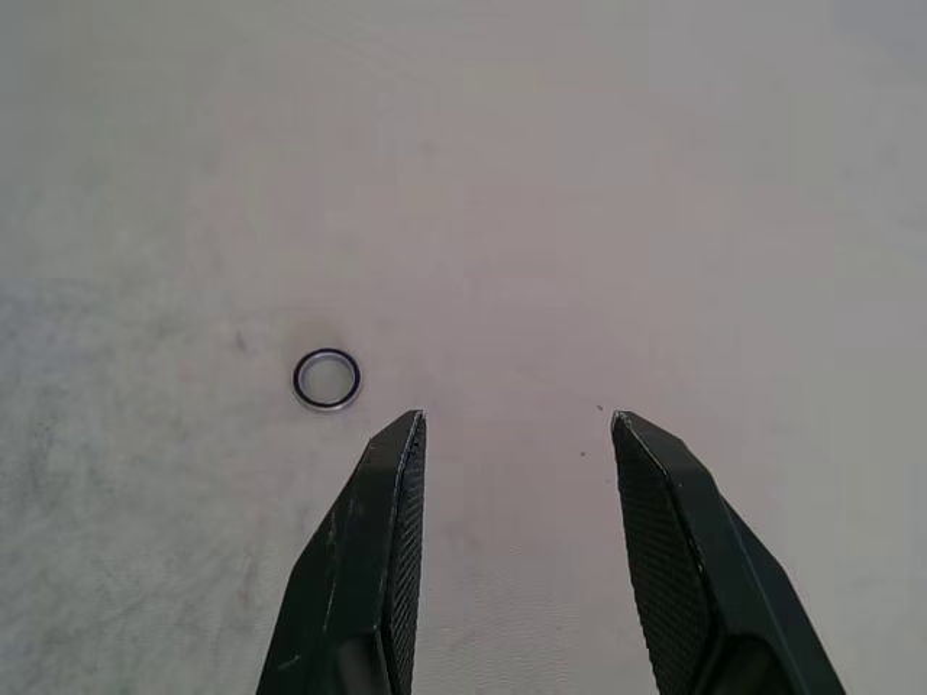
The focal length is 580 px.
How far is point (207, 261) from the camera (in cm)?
17.8
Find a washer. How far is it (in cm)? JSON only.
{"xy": [325, 378], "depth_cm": 16.6}
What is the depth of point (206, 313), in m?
0.17
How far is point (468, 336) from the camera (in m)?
0.18
